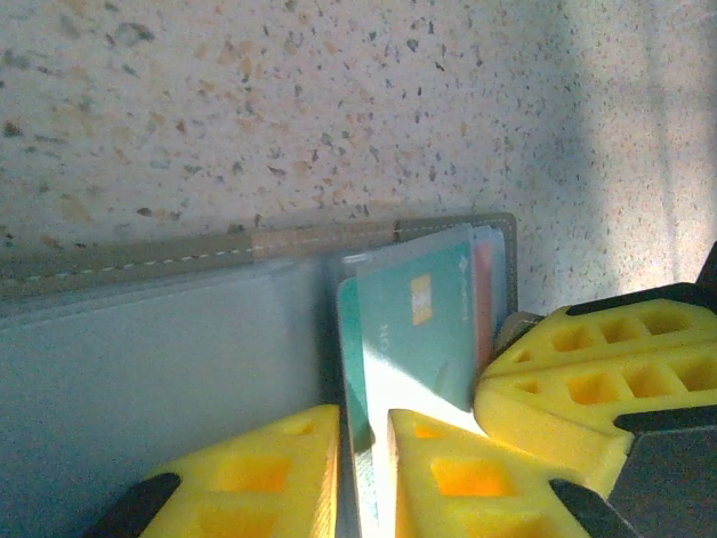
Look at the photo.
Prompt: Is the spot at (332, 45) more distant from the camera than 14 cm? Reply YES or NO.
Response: NO

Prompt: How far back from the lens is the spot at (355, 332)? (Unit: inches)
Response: 3.6 in

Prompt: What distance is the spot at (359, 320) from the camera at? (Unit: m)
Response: 0.092 m

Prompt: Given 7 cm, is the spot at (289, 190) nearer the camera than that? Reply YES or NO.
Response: NO

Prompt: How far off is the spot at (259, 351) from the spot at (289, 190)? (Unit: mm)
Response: 34 mm

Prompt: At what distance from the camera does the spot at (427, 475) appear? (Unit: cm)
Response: 6.4 cm

